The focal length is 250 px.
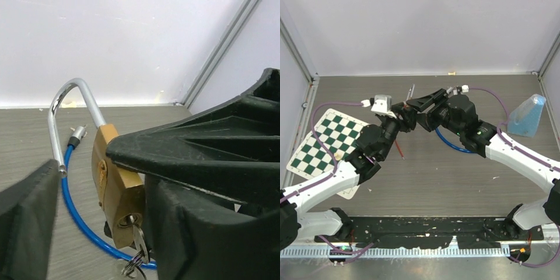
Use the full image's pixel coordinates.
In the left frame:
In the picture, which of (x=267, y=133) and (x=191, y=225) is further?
(x=267, y=133)

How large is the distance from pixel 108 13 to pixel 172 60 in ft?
0.895

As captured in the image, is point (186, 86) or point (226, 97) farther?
point (186, 86)

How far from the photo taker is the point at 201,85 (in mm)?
885

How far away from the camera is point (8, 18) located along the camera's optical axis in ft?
1.476

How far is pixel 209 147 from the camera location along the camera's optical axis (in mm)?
124

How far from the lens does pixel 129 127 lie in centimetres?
69.5

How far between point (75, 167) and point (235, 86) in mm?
552

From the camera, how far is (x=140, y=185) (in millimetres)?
113

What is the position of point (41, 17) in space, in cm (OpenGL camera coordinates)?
(-19.7, 24.5, -48.0)

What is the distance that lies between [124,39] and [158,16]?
10.2 cm

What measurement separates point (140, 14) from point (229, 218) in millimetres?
613

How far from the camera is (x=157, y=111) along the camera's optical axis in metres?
0.818

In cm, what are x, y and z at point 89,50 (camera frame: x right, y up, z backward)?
(-12.2, 21.3, -59.3)

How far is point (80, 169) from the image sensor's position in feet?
1.704

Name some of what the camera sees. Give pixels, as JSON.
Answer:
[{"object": "key ring", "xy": [130, 269]}, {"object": "blue cable", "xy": [77, 216]}]

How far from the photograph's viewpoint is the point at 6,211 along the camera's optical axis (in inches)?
2.65

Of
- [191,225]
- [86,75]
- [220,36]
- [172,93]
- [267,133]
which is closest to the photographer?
[191,225]
